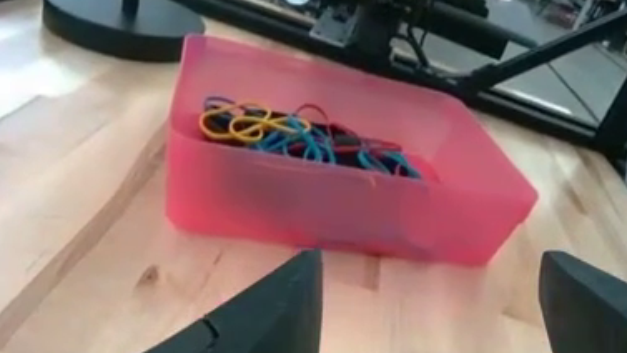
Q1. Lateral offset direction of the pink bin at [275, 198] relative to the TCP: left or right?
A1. Pretty sure it's left.

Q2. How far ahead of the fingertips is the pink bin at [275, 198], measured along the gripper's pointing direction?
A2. Around 21.5 cm to go.

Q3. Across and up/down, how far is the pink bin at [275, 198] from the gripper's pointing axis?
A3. Go 8.0 cm left and 7.0 cm down.

